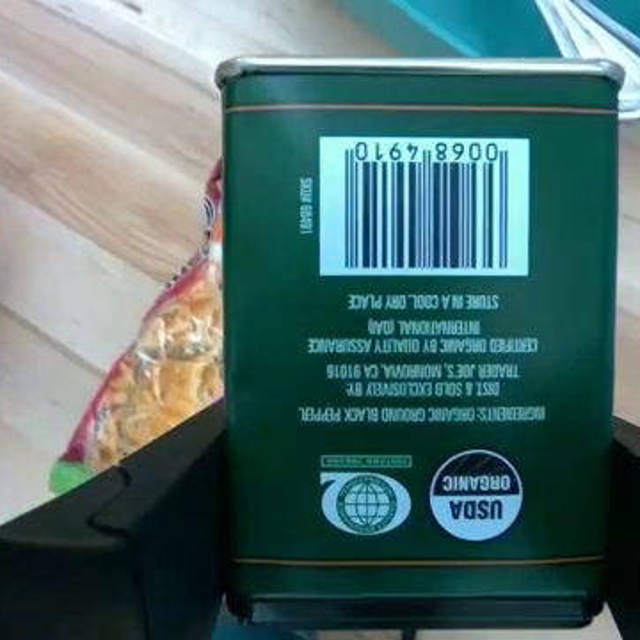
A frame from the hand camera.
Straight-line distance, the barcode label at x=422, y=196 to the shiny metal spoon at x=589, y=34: eleven centimetres.
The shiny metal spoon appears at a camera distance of fifteen centimetres.
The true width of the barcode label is two centimetres.
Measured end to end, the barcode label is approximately three centimetres.
